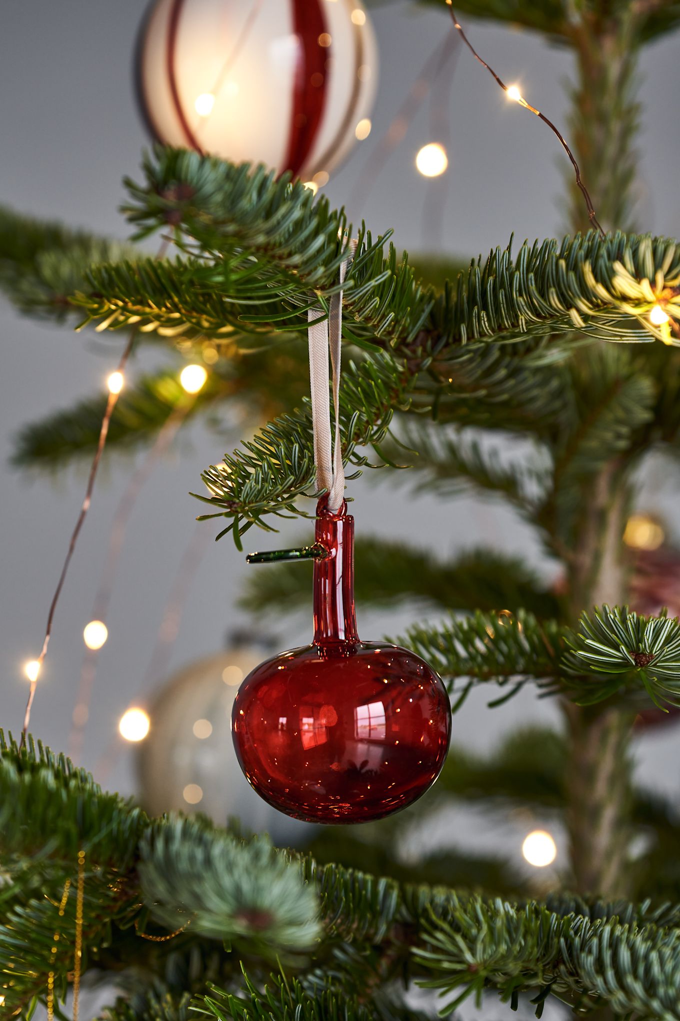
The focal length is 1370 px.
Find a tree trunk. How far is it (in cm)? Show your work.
Position in the image: (597, 723)
Edges: (594, 891), (613, 463)
Size in the image = √((613 − 594)² + (891 − 463)²) = 428 px
Actual size ≈ 17.3 cm
Depth = focal length × actual size / size in the image = 1370 × 17.3 / 428 = 55.4 cm
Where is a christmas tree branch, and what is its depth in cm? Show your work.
Position in the image: (411, 580)
Edges: (246, 580), (558, 598)
Size in the image = √((558 − 246)² + (598 − 580)²) = 313 px
Actual size ≈ 13.9 cm
Depth = focal length × actual size / size in the image = 1370 × 13.9 / 313 = 60.8 cm
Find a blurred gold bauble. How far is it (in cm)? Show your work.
Position in the image: (205, 749)
Edges: (182, 670), (225, 821)
Size in the image = √((225 − 182)² + (821 − 670)²) = 157 px
Actual size ≈ 7.3 cm
Depth = focal length × actual size / size in the image = 1370 × 7.3 / 157 = 63.7 cm
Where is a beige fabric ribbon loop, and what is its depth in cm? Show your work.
Position in the image: (321, 396)
Edges: (329, 508), (352, 241)
Size in the image = √((352 − 329)² + (508 − 241)²) = 268 px
Actual size ≈ 7.3 cm
Depth = focal length × actual size / size in the image = 1370 × 7.3 / 268 = 37.3 cm
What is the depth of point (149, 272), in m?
0.406
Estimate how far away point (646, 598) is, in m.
0.658
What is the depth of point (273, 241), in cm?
32.8
